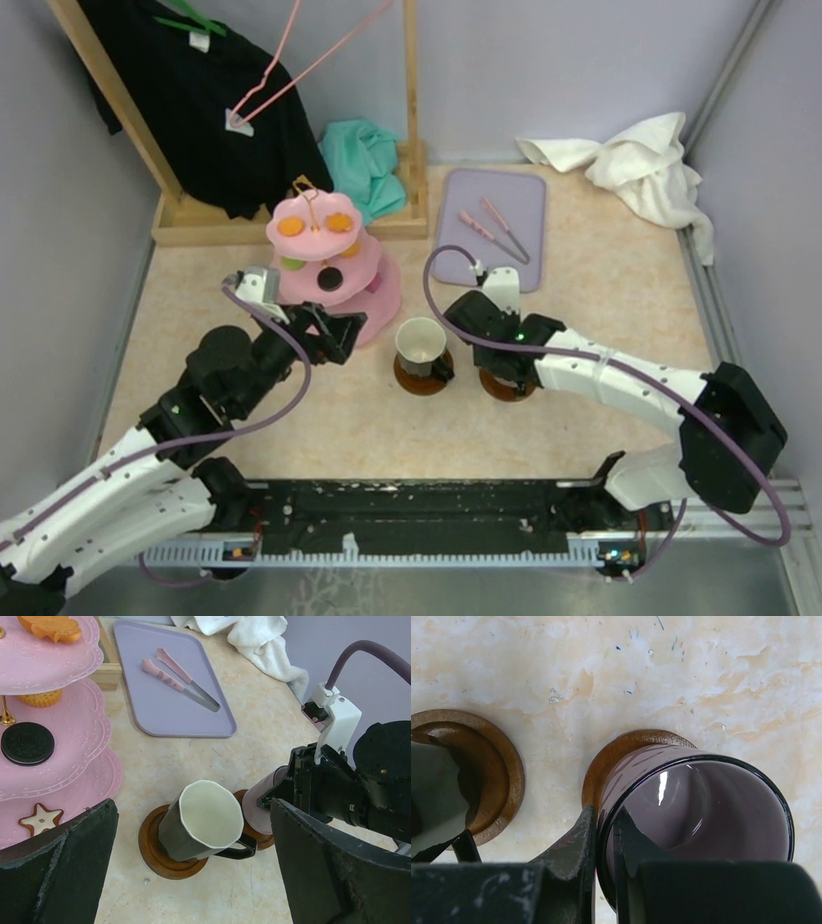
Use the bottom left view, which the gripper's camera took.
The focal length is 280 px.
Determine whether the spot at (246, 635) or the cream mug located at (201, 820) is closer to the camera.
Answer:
The cream mug located at (201, 820).
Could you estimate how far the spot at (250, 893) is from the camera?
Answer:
About 42.4 centimeters.
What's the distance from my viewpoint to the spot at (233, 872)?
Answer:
About 42.8 centimeters.
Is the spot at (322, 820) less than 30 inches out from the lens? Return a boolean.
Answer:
True
